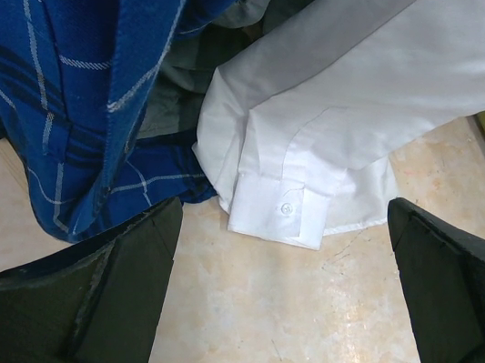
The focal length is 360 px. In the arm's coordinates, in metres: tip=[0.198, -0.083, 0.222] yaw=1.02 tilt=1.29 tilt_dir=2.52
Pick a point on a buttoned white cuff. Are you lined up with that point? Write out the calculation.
Buttoned white cuff: at (278, 211)
Spot straight below the gripper: (237, 268)
Gap right in the image: about 0.038 m
Gap up in the image: about 0.055 m
Image right, in the arm's axes = (cos(yaw), sin(yaw)) = (cos(1.02), sin(1.02)) = (0.523, 0.852)
Image up, in the arm's axes = (-sin(yaw), cos(yaw)) = (-0.852, 0.523)
Move = gap right * image right + gap up * image up = 0.038 * (0.523, 0.852) + 0.055 * (-0.852, 0.523) = (-0.027, 0.061) m
Goal = tip + move = (0.198, -0.083) + (-0.027, 0.061) = (0.171, -0.022) m
Length of the move = sqrt((-0.027)^2 + 0.061^2) = 0.067 m
Lined up (within 0.02 m)? 0.067 >= 0.02, so no
